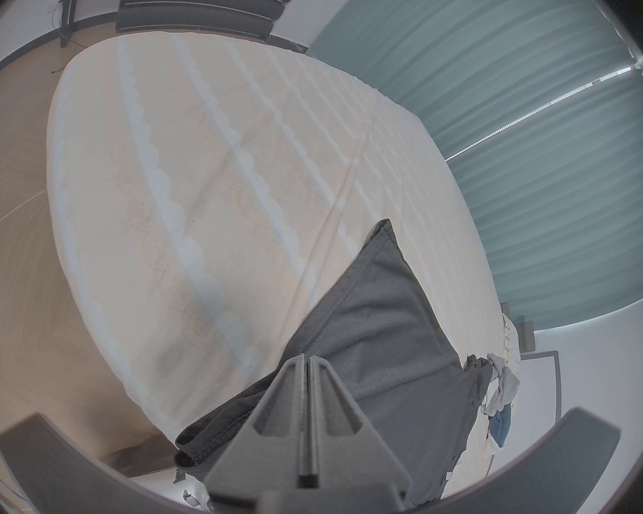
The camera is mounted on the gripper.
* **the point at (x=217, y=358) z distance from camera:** 105 millimetres
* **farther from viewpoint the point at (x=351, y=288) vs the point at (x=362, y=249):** The point at (x=362, y=249)
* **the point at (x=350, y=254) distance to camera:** 208 millimetres
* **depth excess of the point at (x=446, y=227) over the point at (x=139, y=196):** 385 millimetres
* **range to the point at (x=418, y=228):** 339 millimetres
